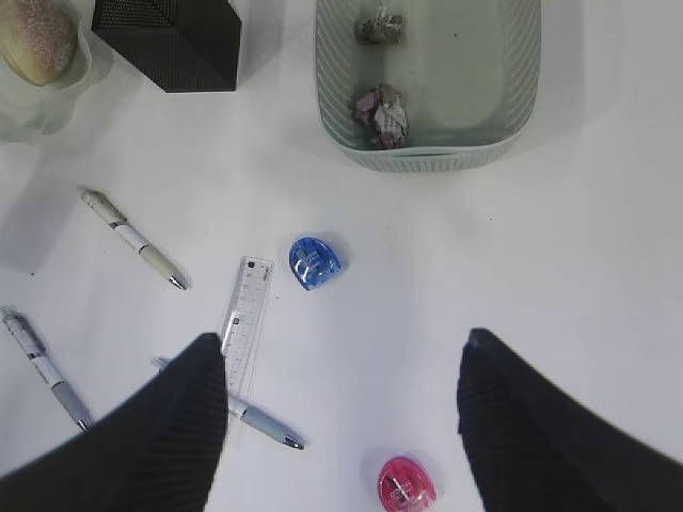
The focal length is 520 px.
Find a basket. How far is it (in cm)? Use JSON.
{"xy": [463, 66], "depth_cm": 44.5}
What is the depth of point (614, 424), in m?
0.38
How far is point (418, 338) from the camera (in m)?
0.42
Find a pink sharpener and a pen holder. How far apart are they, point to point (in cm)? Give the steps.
Pink sharpener: pixel (403, 484), depth: about 38.6 cm
Pen holder: pixel (181, 42), depth: about 40.4 cm
Gap across the image: about 37.1 cm
Depth gap = 40.4 - 38.6 = 1.8 cm
Straight-line distance = sqrt(gap across the image^2 + depth gap^2) = sqrt(37.1^2 + 1.8^2) = 37.1 cm
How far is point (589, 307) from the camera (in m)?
0.40
